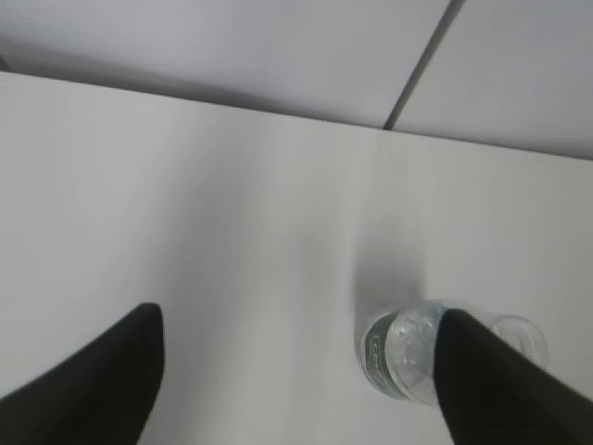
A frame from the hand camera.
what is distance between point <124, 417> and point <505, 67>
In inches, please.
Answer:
13.8
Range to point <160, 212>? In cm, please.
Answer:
38.5
